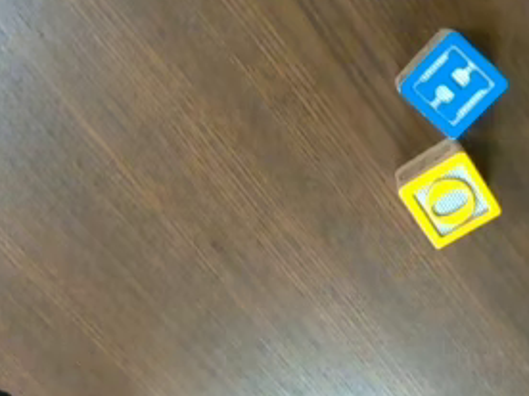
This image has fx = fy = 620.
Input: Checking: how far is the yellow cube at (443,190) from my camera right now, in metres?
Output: 0.245
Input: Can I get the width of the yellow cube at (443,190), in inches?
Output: 1.2
